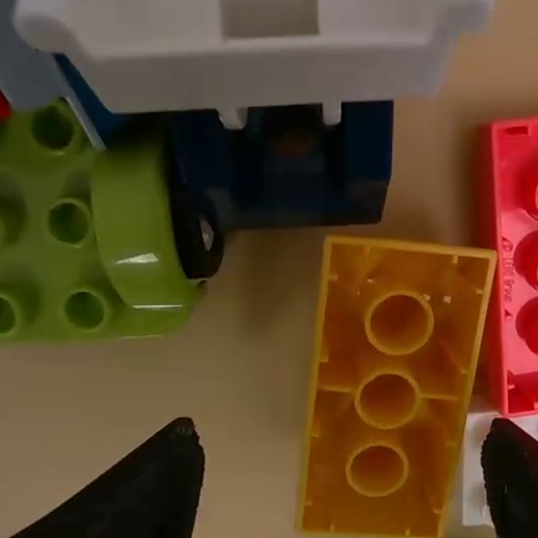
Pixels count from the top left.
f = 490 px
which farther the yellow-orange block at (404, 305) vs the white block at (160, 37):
the yellow-orange block
